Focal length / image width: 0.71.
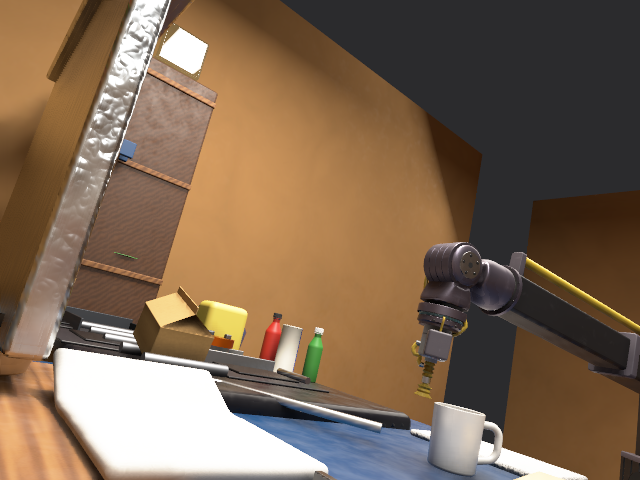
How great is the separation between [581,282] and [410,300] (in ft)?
5.248

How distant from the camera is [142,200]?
154.6 centimetres

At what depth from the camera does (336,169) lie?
2.539m

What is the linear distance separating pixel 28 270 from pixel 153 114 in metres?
1.164

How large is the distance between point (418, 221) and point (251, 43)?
1.474 meters

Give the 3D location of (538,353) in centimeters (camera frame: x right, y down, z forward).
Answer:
(173.1, 89.9, 363.1)

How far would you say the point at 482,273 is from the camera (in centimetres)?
67.6

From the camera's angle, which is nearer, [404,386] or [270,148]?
[270,148]

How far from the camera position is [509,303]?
2.267ft

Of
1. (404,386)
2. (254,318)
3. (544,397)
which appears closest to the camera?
(254,318)

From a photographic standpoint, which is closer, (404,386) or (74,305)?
(74,305)

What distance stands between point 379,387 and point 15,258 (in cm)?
231.0

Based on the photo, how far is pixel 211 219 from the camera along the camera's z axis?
2066mm

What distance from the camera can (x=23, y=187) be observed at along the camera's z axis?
1.073m

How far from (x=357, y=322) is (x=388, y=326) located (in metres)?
0.258

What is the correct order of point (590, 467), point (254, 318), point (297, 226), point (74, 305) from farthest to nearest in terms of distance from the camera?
point (590, 467)
point (297, 226)
point (254, 318)
point (74, 305)

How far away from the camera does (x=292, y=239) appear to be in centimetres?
233.9

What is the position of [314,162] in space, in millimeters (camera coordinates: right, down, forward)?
(-29, -413, 2444)

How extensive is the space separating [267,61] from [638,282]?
2957mm

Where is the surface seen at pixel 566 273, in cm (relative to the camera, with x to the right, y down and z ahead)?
(196.6, 26.7, 365.7)

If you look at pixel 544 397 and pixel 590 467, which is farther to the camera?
pixel 544 397

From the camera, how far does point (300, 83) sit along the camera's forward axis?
2.403 metres

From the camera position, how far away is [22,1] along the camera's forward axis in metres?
1.640
